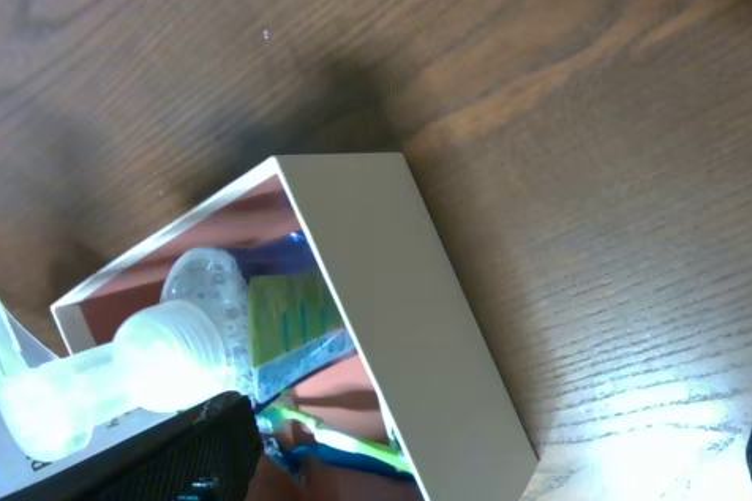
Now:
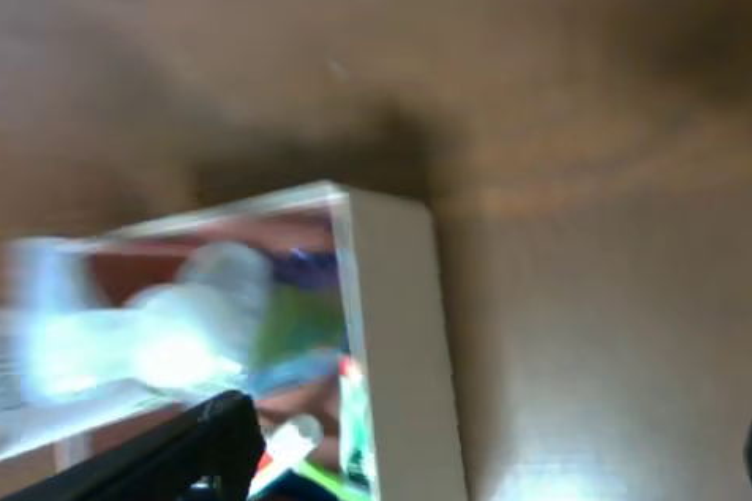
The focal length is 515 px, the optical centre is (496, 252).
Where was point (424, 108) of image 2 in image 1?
[363, 46]
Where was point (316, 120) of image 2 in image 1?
[264, 96]
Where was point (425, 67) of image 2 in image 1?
out of view
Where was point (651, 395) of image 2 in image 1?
[686, 285]
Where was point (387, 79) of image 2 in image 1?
[317, 27]
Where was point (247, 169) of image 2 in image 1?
[219, 169]
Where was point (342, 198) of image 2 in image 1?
[281, 168]
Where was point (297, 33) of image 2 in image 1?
[216, 9]
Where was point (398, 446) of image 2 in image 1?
[425, 407]
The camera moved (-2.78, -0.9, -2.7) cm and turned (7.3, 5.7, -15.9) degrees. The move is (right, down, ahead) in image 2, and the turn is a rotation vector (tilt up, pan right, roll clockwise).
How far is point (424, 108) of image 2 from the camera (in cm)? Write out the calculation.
Same point in image 1: (363, 46)
Lens distortion: small
With the camera's turn undone = (363, 46) rotated by (-7.3, -5.7, 15.9) degrees = (367, 80)
Disparity in x = 367 - 424 = -57 px
Pixels from centre = 367 - 496 = -129 px
Depth = (focal length × move right - pixels from centre × move ahead) / disparity = (515 × (-2.78) - (-129) × (-2.7)) / (-57) = (-1431.7 - 348.3) / (-57) = -1780 / (-57) = 31.2 cm
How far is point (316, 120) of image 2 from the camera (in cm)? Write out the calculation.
Same point in image 1: (264, 96)
Lens distortion: small
With the camera's turn undone = (264, 96) rotated by (-7.3, -5.7, 15.9) degrees = (254, 95)
Disparity in x = 254 - 316 = -62 px
Pixels from centre = 254 - 496 = -242 px
Depth = (focal length × move right - pixels from centre × move ahead) / disparity = (515 × (-2.78) - (-242) × (-2.7)) / (-62) = (-1431.7 - 653.4) / (-62) = -2085.1 / (-62) = 33.6 cm
